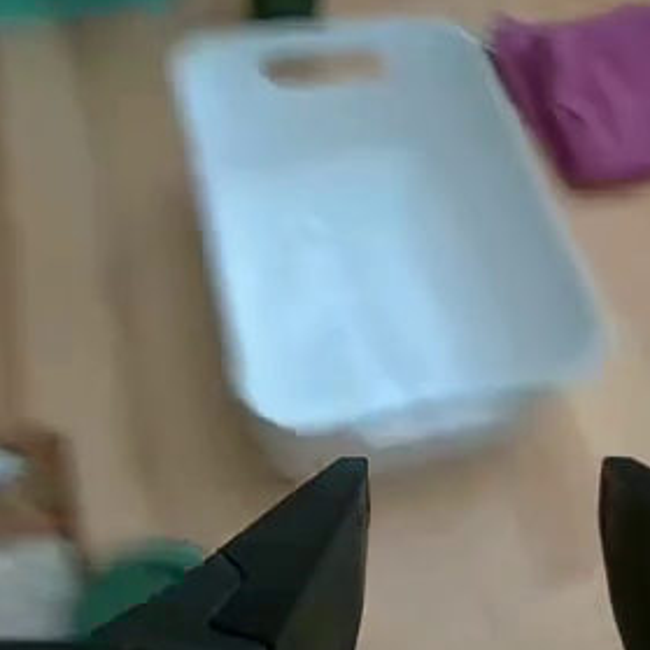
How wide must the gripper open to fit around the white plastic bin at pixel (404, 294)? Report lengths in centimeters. 14.1 centimeters
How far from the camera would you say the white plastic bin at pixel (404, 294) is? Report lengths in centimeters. Close to 37.6 centimeters.
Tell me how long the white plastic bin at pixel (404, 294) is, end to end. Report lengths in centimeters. Roughly 20.3 centimeters.
